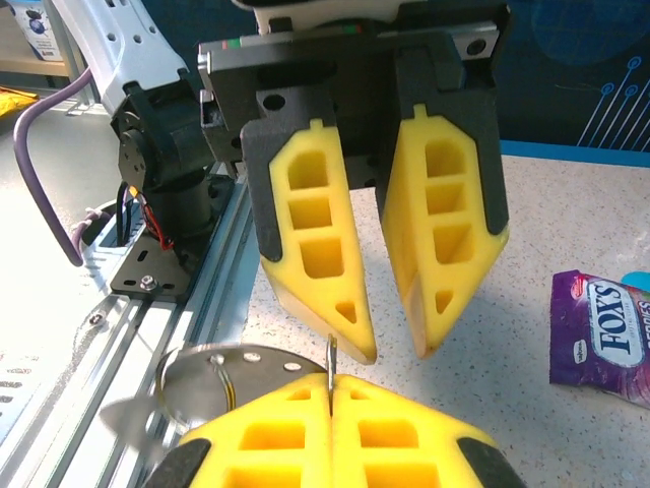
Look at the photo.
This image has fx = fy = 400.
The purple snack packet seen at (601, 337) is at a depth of 32.4 cm.
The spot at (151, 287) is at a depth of 35.0 cm.
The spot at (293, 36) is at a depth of 11.8 cm.
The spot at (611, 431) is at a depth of 29.0 cm.
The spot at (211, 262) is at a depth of 39.2 cm.
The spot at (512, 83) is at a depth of 61.1 cm.
